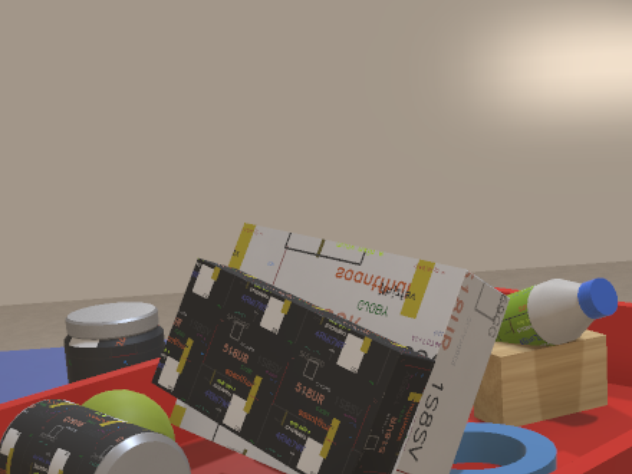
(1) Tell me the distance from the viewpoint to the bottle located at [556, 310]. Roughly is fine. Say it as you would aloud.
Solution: Eight hundred fifty-one millimetres
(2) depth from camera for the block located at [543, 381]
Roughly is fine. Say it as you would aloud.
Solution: Eight hundred seventy-four millimetres
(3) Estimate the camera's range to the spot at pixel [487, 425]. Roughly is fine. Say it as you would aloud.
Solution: Eight hundred three millimetres
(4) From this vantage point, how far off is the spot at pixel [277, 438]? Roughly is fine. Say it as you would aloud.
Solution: Six hundred thirty-three millimetres
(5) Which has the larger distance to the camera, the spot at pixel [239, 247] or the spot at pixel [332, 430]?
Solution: The spot at pixel [239, 247]
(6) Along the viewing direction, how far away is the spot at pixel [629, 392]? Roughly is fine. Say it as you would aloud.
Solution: Nine hundred thirty-five millimetres
